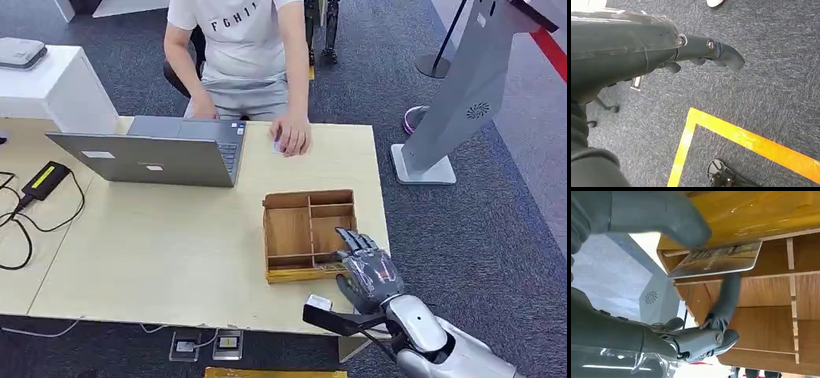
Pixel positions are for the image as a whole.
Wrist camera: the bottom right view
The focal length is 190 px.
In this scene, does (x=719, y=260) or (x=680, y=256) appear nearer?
(x=719, y=260)

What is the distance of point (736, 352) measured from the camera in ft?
0.793

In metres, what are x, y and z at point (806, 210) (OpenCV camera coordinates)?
(0.068, -0.046, 0.115)

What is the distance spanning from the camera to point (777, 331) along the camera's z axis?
0.208 m

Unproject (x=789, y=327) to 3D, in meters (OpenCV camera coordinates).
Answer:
(0.103, 0.047, 0.204)

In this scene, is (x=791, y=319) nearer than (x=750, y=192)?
No

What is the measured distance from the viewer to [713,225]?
14.6 centimetres

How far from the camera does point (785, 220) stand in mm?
119

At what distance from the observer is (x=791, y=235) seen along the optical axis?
11.6 centimetres

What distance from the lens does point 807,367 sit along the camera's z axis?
200 mm

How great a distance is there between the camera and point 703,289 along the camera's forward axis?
0.230 metres

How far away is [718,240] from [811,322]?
165mm

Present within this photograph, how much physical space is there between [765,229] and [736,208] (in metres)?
0.033

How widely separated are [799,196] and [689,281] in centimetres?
10.4

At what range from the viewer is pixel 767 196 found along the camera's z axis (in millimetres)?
134

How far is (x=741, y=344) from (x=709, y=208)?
5.97 inches
